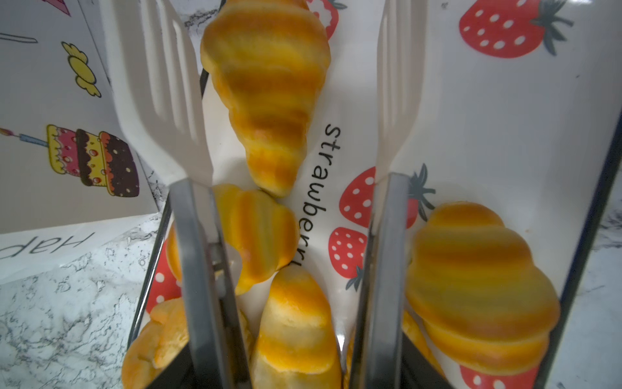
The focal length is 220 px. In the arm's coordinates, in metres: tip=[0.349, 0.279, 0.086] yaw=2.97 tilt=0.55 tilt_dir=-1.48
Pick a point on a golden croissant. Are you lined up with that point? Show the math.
Golden croissant: pixel (264, 42)
Going straight down, the gripper lands at: (312, 269)
Offset right in the image ≈ -0.021 m
Offset up in the image ≈ 0.125 m
Image right, in the arm's axes = (cos(yaw), sin(yaw)) = (cos(2.97), sin(2.97)) = (-0.985, 0.171)
Image up, in the arm's axes = (-sin(yaw), cos(yaw)) = (-0.171, -0.985)
Move = offset right · image right + offset up · image up = -0.021 · (-0.985, 0.171) + 0.125 · (-0.171, -0.985) = (-0.001, -0.127) m
New position = tip + move = (0.349, 0.279) + (-0.001, -0.127) = (0.348, 0.152) m
Length of the move = √((-0.001)² + (-0.127)²) = 0.127 m
Lined up (within 0.02 m)? 0.127 ≥ 0.02, so no
